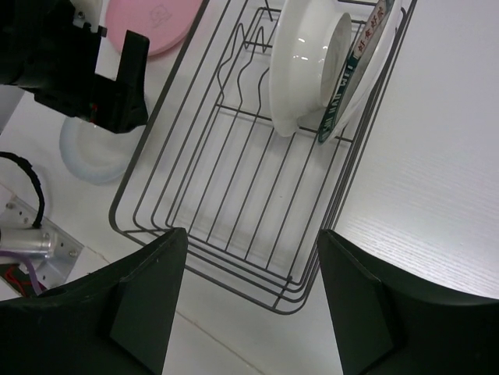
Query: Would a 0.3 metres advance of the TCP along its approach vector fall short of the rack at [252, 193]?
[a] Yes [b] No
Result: [b]
